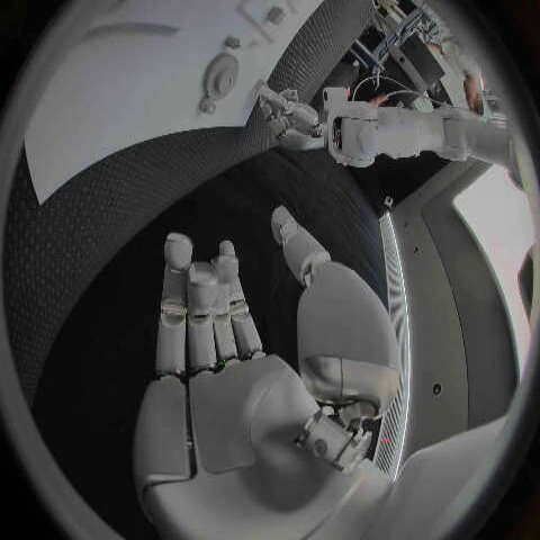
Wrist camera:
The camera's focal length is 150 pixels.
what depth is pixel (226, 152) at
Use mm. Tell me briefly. Pixel (226, 152) lies at roughly 337 millimetres from the camera.
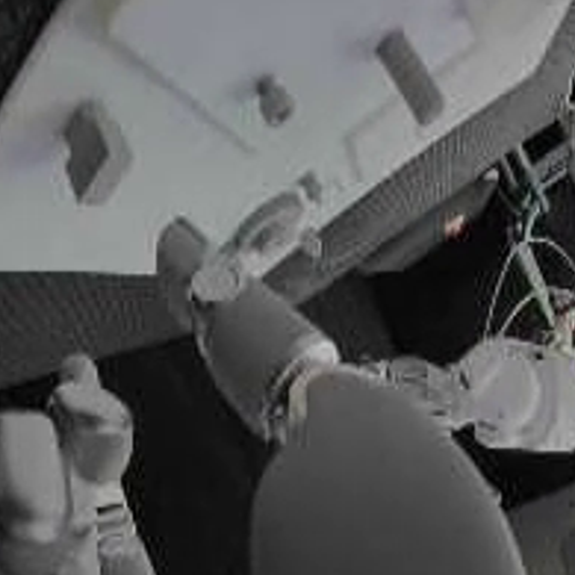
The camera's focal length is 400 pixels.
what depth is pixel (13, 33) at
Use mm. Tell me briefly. Pixel (13, 33) lies at roughly 91 millimetres from the camera.
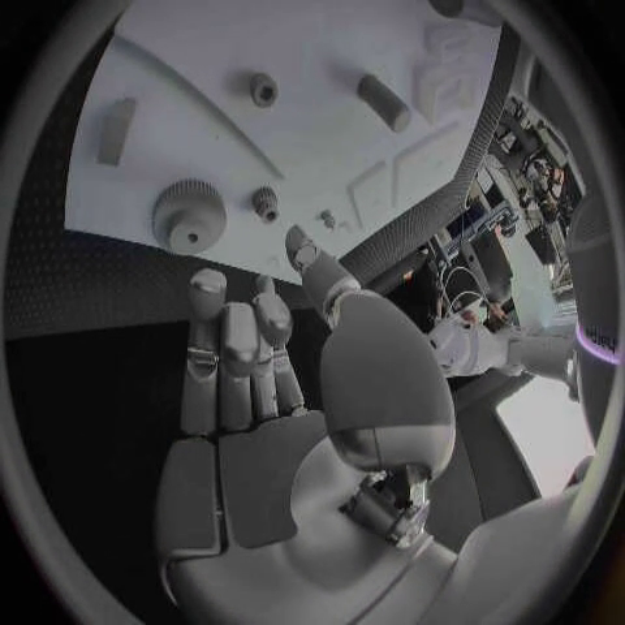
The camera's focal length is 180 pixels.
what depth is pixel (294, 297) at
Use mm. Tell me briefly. Pixel (294, 297) lies at roughly 453 millimetres from the camera.
